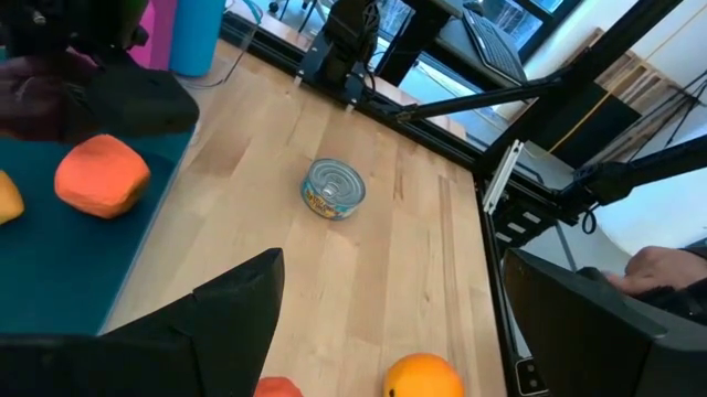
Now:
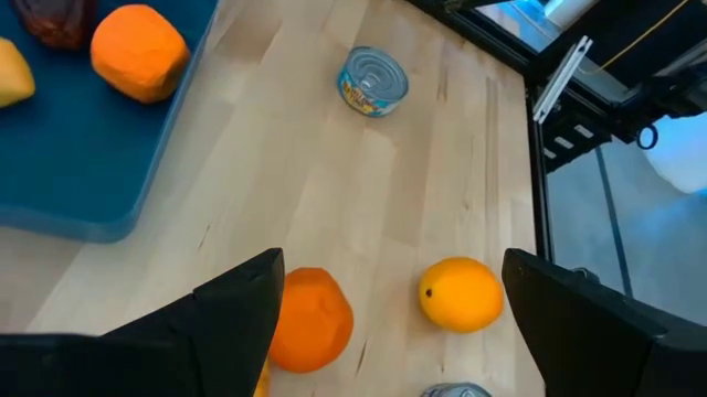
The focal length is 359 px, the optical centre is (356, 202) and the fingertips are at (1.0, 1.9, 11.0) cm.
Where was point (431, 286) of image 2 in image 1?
[394, 385]
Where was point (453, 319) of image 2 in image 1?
out of view
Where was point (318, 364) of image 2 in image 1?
out of view
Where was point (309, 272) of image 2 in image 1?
[273, 382]
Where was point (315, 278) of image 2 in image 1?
[278, 387]
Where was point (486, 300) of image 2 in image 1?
[447, 396]
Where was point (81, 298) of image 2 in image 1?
out of view
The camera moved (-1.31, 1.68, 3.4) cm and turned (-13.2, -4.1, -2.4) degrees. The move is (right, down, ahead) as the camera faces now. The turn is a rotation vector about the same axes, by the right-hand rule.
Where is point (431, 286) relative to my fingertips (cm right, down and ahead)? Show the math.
In image 1: (394, 385)
Lens distortion: small
With the camera's turn undone = (394, 385) rotated by (13.2, 4.1, 2.4) degrees = (411, 293)
Parallax in x = 411 - 431 = -20 px
Pixels from centre = 411 - 356 = 55 px
Depth = (focal length * move right - pixels from centre * move ahead) / parallax = (359 * (-1.31) - 55 * 3.4) / (-20) = (-470.29 - 187) / (-20) = -657.29 / (-20) = 32.9 cm
Right of the camera = (x - centre x) * depth / focal length = (431 - 356) * 32.9 / 359 = 6.9 cm
Down from the camera = (y - centre y) * depth / focal length = (286 - 202) * 32.9 / 359 = 7.7 cm
From the fingertips = (right, down, depth) - fingertips = (6.9, 7.7, 32.9) - (1.0, 1.9, 11.0) = (5.9, 5.8, 21.9) cm
Would the fingertips close on that exact spot? no
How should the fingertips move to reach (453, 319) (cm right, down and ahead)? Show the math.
In image 1: out of view, so can't triangulate
Depth ~ 31.6 cm
Right of the camera = (x - centre x) * depth / focal length = (453 - 356) * 31.6 / 359 = 8.5 cm
Down from the camera = (y - centre y) * depth / focal length = (319 - 202) * 31.6 / 359 = 10.3 cm
From the fingertips = (right, down, depth) - fingertips = (8.5, 10.3, 31.6) - (1.0, 1.9, 11.0) = (7.5, 8.4, 20.6) cm
Would the fingertips close on that exact spot? no
